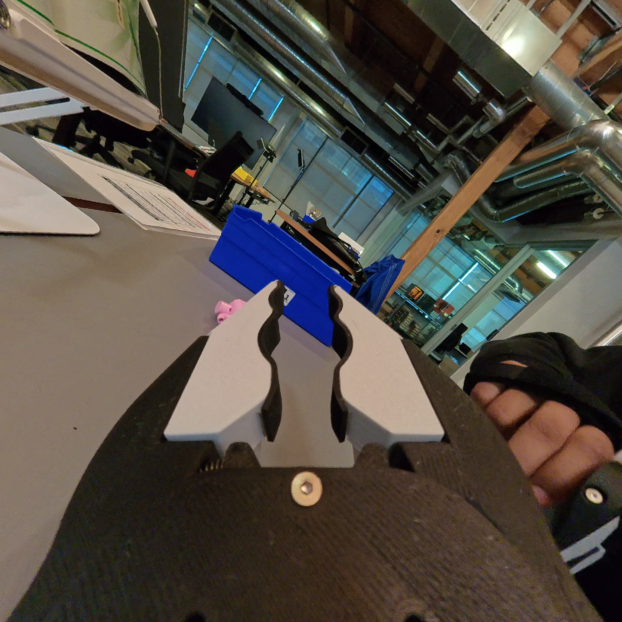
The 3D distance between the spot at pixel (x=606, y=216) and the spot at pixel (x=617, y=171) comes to 3.5 ft.
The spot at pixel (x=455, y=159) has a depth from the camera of 11.5 ft.
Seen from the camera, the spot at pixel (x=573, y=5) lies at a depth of 6.9 ft.
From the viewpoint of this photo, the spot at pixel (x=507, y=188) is 10.9 ft away.
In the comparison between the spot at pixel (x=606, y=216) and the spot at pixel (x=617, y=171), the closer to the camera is the spot at pixel (x=617, y=171).
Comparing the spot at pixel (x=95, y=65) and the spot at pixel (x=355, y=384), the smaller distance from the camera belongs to the spot at pixel (x=355, y=384).
